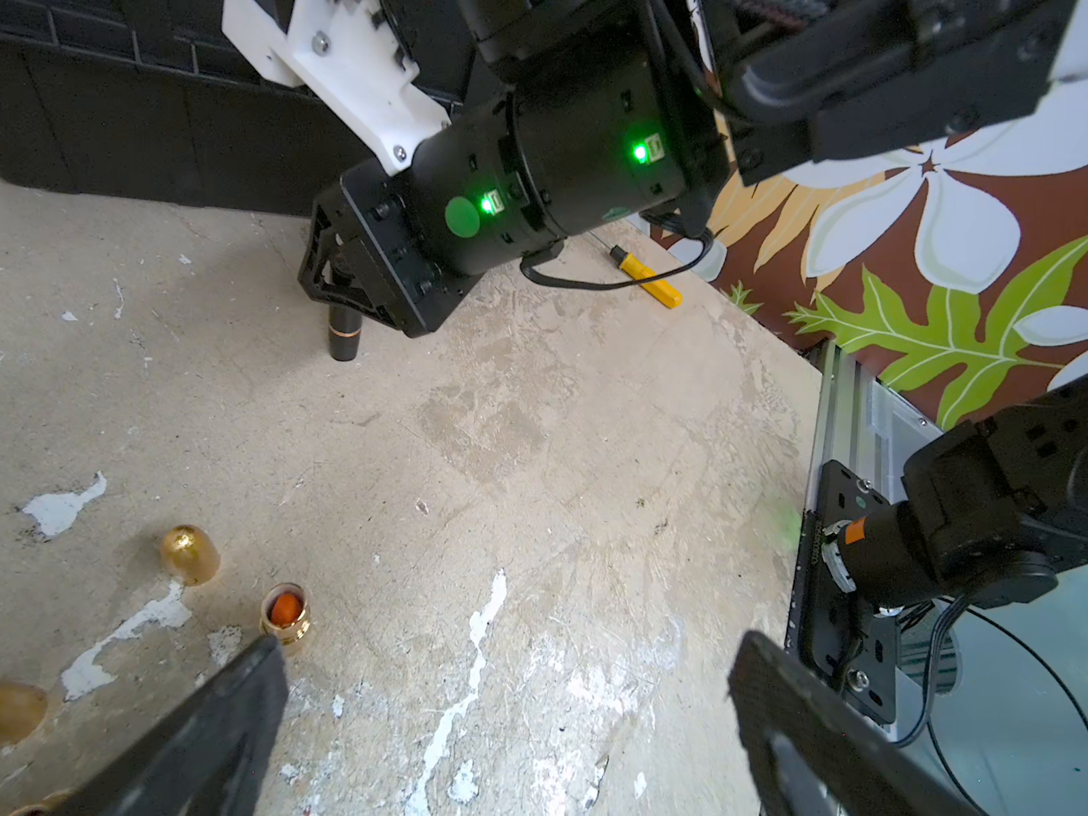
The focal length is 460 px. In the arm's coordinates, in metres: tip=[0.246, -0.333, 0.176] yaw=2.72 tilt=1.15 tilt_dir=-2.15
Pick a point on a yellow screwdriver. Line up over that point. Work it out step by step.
Yellow screwdriver: at (626, 262)
Going straight down, the gripper lands at: (397, 725)
Gap right in the image ≈ 0.177 m
Gap up in the image ≈ 0.385 m
Image right, in the arm's axes = (cos(yaw), sin(yaw)) = (cos(2.72), sin(2.72)) = (-0.912, 0.409)
Image up, in the arm's axes = (-sin(yaw), cos(yaw)) = (-0.409, -0.912)
Move = gap right × image right + gap up × image up = 0.177 × (-0.912, 0.409) + 0.385 × (-0.409, -0.912) = (-0.319, -0.279) m
New position = tip + move = (0.246, -0.333) + (-0.319, -0.279) = (-0.073, -0.612) m
Length of the move = √((-0.319)² + (-0.279)²) = 0.424 m
Lined up already (within 0.02 m)? 0.424 ≥ 0.02, so no
